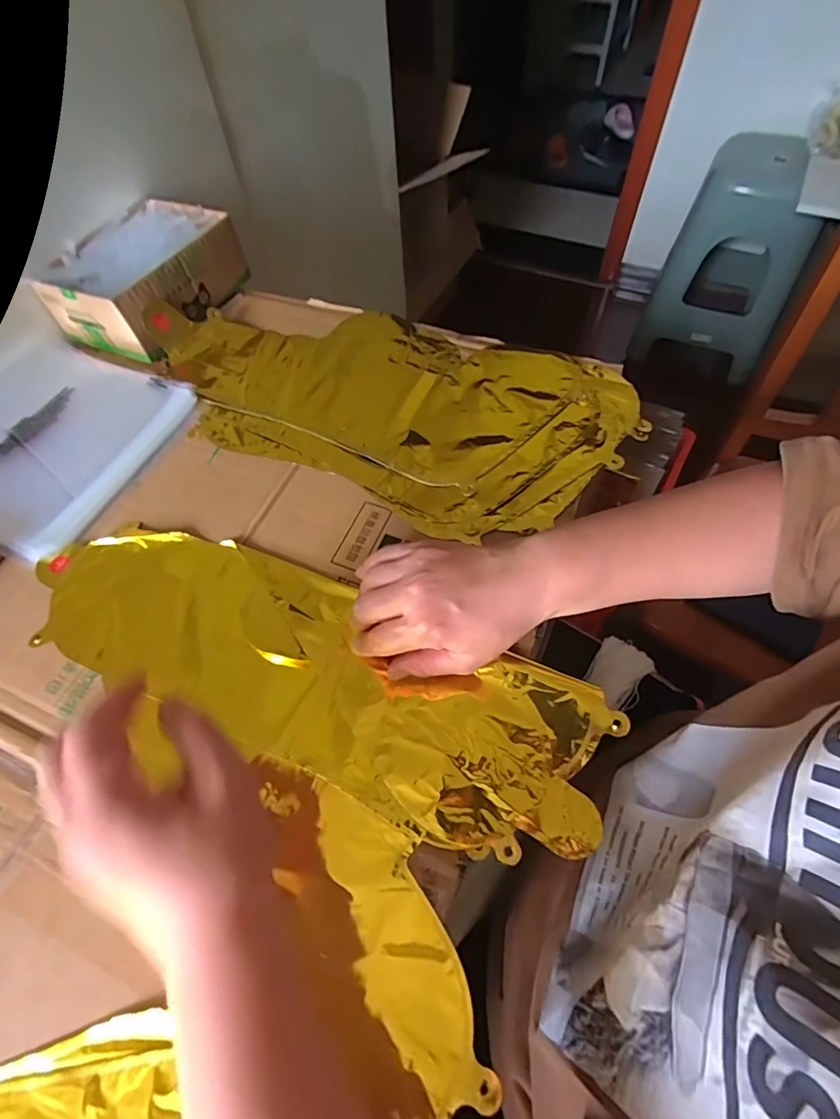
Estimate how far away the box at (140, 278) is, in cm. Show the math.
Endpoints: (67, 338), (229, 216)
True size: about 22.4 cm
Size in pixels = sqrt((229 - 67)^2 + (338 - 216)^2) = 203 px
Focal length: about 490 px
Distance = focal length * true size / size in pixels = 490 * 22.4 / 203 = 54.1 cm
